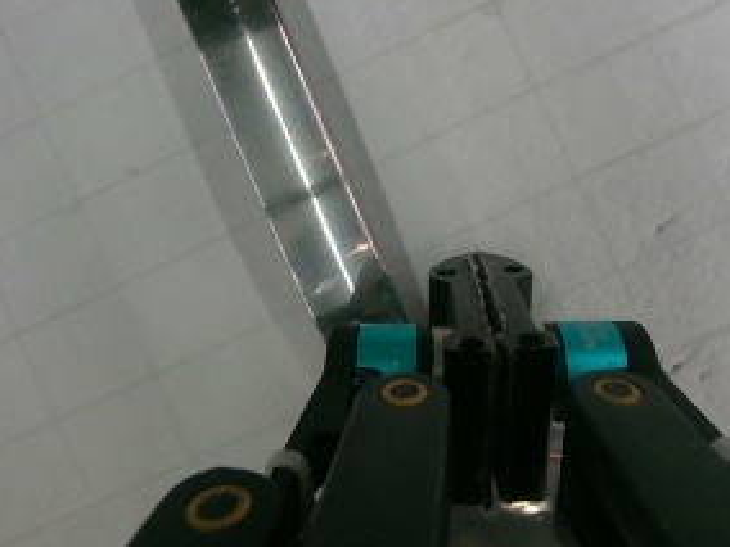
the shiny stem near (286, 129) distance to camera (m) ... 0.113
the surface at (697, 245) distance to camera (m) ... 0.104
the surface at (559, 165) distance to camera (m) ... 0.108
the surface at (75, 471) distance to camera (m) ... 0.124
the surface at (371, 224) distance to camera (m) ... 0.110
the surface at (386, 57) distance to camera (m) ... 0.113
